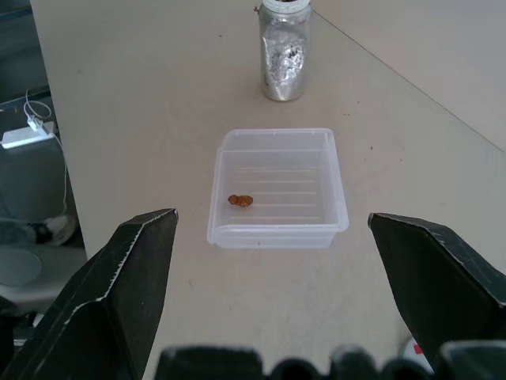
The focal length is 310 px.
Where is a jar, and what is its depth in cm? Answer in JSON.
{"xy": [285, 20], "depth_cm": 29.4}
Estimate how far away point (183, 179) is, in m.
0.304
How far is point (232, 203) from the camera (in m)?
0.284
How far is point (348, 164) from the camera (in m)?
0.310
